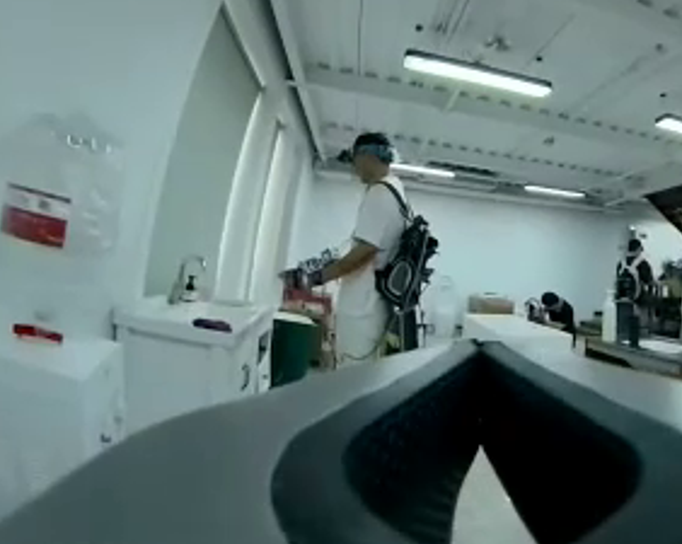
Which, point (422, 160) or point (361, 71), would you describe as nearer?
point (361, 71)

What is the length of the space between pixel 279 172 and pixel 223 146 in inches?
73.88

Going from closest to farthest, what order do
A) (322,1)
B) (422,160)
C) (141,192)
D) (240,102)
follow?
(141,192) < (322,1) < (240,102) < (422,160)

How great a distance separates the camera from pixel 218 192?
300.7 cm

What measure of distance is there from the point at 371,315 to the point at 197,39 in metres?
1.679

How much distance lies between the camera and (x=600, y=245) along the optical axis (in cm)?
544.5

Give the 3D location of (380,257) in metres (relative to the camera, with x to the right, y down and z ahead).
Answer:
(0.189, -0.067, 1.818)

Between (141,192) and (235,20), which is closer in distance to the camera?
(141,192)

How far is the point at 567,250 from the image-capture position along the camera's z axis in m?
5.569

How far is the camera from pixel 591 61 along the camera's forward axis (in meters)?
2.192

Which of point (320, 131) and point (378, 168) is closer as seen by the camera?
point (378, 168)

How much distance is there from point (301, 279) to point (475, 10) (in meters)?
2.191

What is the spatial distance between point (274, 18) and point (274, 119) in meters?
1.077

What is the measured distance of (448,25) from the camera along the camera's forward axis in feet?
7.592

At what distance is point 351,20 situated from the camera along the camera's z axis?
2.587 meters

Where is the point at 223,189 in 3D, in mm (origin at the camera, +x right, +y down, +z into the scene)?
(-993, -639, 3118)

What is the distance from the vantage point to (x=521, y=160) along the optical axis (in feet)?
16.048

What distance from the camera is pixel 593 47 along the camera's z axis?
2.001 meters

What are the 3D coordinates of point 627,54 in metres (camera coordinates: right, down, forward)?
(2.240, -1.683, 1.929)

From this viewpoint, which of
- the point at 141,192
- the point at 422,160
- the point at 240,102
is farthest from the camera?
the point at 422,160

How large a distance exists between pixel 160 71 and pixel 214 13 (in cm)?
60.0

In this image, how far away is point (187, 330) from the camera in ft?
5.211

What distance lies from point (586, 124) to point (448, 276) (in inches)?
131.74
